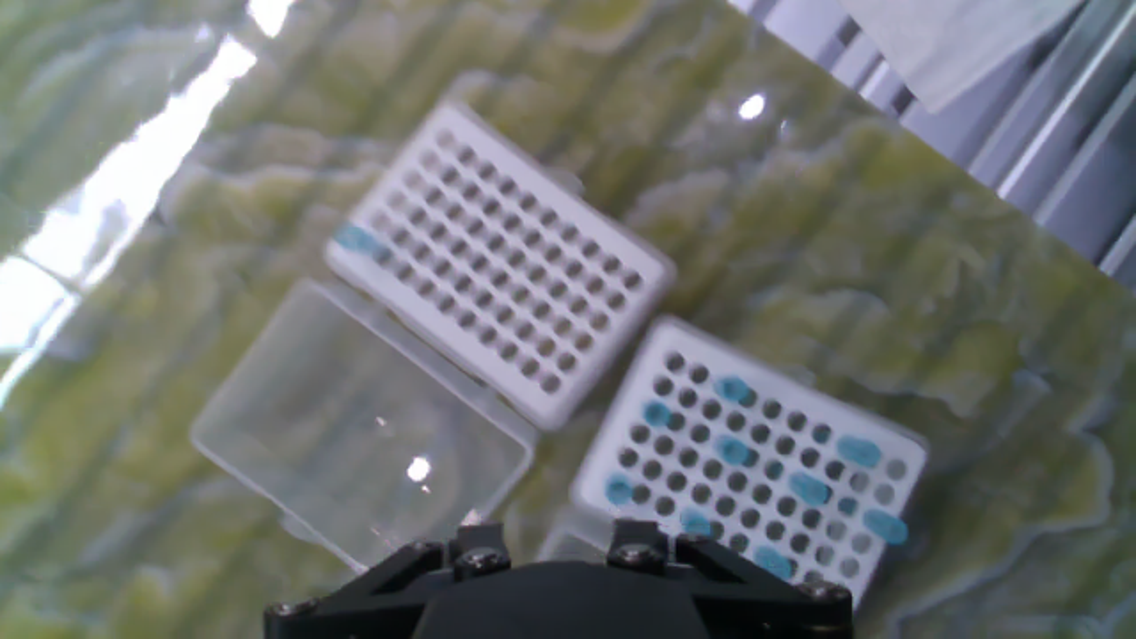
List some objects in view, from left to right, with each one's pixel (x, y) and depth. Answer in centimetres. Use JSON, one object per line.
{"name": "blue tube cap", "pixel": [354, 238], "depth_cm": 31.6}
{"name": "clear plastic lid", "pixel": [357, 428], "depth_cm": 36.7}
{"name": "clear plastic lid", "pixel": [575, 535], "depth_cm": 36.3}
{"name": "blue tube cap", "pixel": [618, 492], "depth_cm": 30.6}
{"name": "blue tube cap", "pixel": [655, 414], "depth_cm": 30.9}
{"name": "blue tube cap", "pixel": [693, 522], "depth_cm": 30.6}
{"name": "blue tube cap", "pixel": [732, 389], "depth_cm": 31.1}
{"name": "blue tube cap", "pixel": [732, 449], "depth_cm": 30.8}
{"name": "blue tube cap", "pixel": [771, 560], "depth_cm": 30.3}
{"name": "blue tube cap", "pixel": [812, 490], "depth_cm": 30.5}
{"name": "blue tube cap", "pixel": [856, 449], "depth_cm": 30.9}
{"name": "blue tube cap", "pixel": [891, 529], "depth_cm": 30.4}

